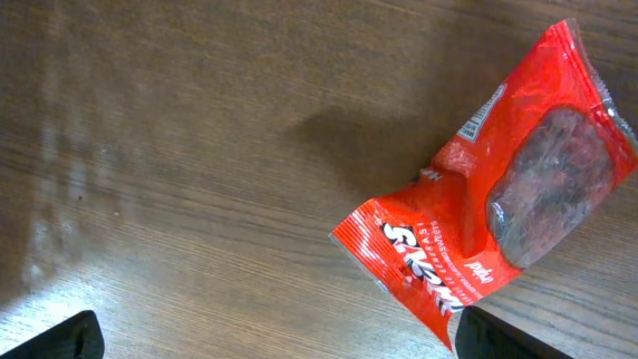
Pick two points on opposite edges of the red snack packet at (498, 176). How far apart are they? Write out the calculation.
True span ≈ 7.3 cm
Endpoints: (457, 134), (560, 238)
Span in pixels = √((560 - 457)² + (238 - 134)²) = 146 px
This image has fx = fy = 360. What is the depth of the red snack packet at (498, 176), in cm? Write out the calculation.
Depth = focal length × true span / span in pixels = 360 × 7.3 / 146 = 18.0 cm
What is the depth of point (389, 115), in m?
0.224
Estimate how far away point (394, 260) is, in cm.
19.4
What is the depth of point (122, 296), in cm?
27.6
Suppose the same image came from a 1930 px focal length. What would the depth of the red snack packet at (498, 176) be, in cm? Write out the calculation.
Depth = focal length × true span / span in pixels = 1930 × 7.3 / 146 = 96.5 cm
